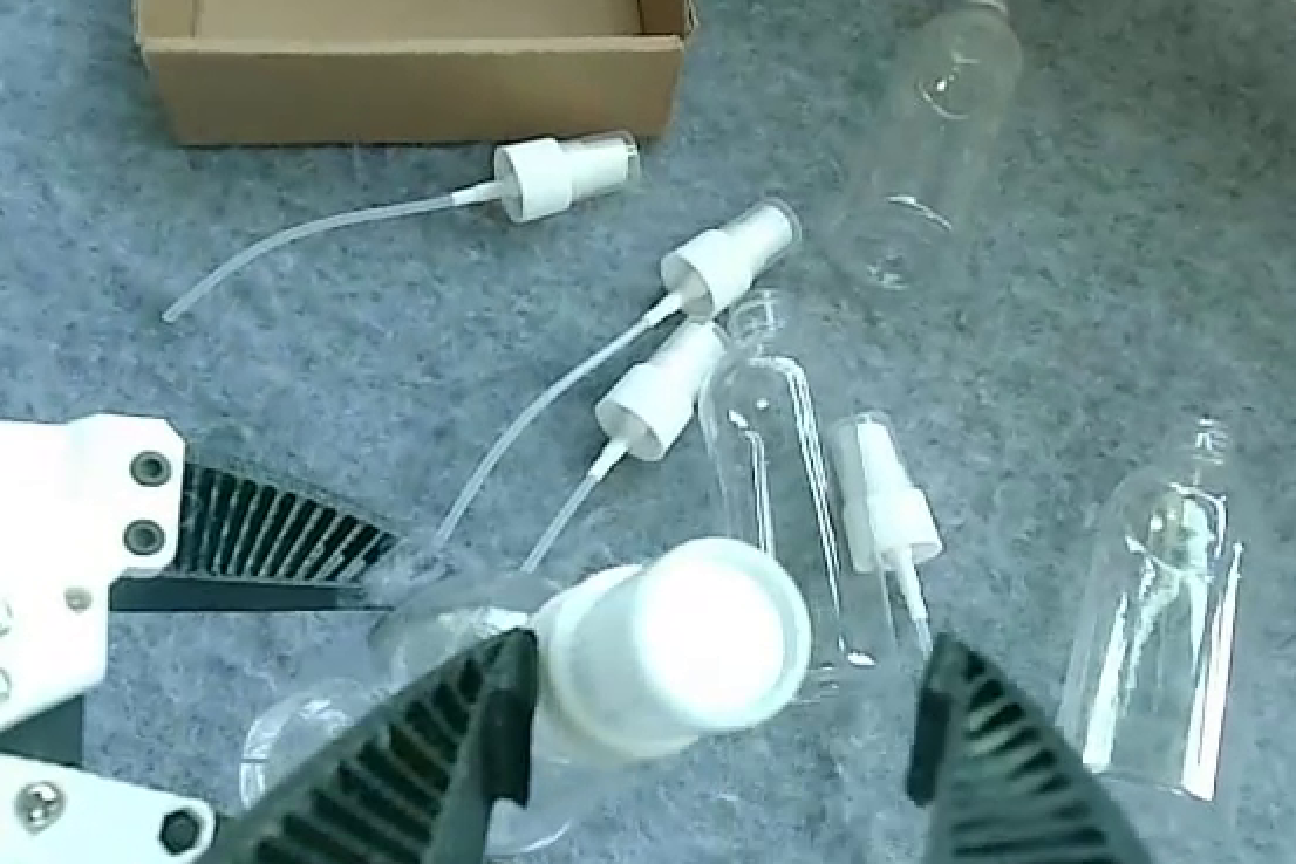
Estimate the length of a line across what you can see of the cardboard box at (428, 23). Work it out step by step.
Physical span ~ 15.5 cm
Endpoints: (134, 23), (694, 23)
Apparent span = 694 - 134 = 560 px
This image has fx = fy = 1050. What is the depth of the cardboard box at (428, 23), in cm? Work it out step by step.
Distance from the camera = focal length * physical span / apparent span = 1050 * 15.5 / 560 = 29.1 cm
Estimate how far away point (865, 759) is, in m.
0.268
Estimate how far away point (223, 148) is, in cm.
32.2
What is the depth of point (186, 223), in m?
0.310
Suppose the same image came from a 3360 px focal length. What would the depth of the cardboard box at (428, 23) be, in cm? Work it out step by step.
Distance from the camera = focal length * physical span / apparent span = 3360 * 15.5 / 560 = 93.0 cm
